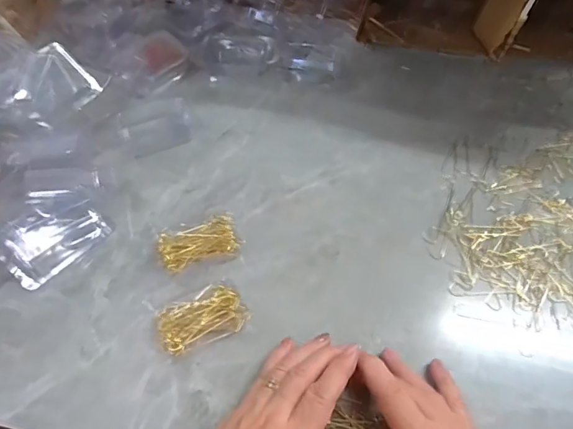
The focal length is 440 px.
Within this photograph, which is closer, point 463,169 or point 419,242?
point 419,242

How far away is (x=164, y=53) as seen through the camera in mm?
566

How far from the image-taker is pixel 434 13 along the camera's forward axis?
2.155 feet

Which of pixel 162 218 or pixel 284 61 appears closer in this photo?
pixel 162 218

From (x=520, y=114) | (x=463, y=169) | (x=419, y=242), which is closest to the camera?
(x=419, y=242)

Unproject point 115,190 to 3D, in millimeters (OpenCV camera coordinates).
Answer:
(-178, -25, 457)

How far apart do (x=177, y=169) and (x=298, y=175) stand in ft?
0.433

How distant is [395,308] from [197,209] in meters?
0.213

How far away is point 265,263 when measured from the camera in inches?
16.14

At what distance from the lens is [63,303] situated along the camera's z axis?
1.266ft

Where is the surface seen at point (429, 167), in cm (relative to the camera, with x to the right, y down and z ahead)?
(15.8, -5.2, 48.5)

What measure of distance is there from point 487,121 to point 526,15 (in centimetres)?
15.4

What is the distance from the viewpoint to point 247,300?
0.389 meters

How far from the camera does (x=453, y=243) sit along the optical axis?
0.423m

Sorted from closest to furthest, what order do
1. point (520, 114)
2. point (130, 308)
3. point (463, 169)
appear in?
point (130, 308) → point (463, 169) → point (520, 114)

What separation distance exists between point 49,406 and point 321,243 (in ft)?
0.853

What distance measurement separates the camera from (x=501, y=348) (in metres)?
0.362

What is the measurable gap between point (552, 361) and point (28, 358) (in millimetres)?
428

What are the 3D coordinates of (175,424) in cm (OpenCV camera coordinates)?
(-8.2, 15.7, 32.8)

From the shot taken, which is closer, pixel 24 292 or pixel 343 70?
pixel 24 292

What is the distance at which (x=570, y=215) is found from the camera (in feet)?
1.464

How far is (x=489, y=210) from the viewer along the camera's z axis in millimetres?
449
